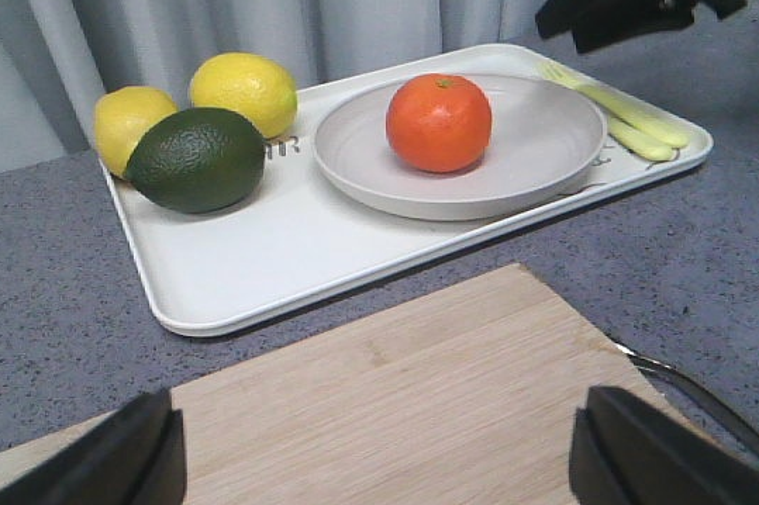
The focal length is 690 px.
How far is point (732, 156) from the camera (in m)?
0.469
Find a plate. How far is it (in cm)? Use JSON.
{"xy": [548, 135], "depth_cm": 50.9}
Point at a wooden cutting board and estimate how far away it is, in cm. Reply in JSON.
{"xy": [379, 494], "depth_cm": 25.9}
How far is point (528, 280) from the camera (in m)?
0.354
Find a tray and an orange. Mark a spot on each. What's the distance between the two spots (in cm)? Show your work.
Tray: pixel (223, 272), depth ≈ 40.4 cm
Orange: pixel (438, 113), depth ≈ 43.5 cm
Difference across the image ≈ 16.3 cm
Depth difference = 43.5 - 40.4 = 3.1 cm
Total distance = √(difference across the image² + depth difference²) = √(16.3² + 3.1²) = 16.6 cm
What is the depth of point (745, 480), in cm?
7.8
